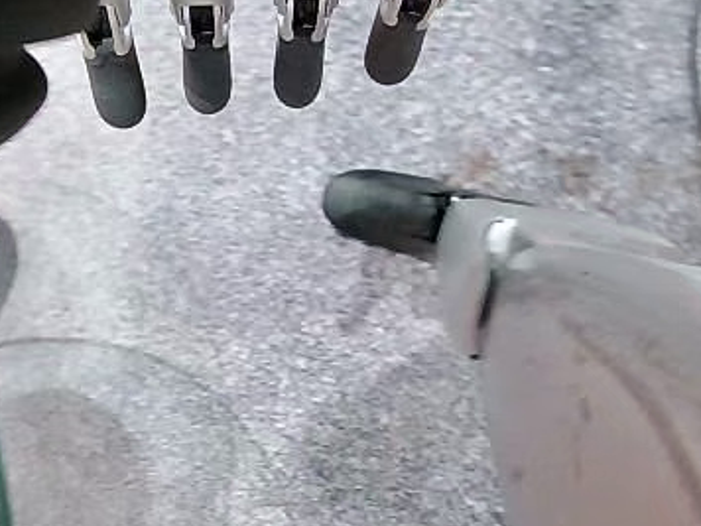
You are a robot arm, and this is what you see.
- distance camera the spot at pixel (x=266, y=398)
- 25.7 inches
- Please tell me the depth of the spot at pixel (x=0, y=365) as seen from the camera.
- 26.8 inches
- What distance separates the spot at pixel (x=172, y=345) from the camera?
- 26.0 inches
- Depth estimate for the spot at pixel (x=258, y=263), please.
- 25.4 inches
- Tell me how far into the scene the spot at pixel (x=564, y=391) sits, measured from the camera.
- 5.0 inches
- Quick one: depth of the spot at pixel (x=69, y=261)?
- 26.2 inches
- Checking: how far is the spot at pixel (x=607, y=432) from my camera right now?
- 4.2 inches
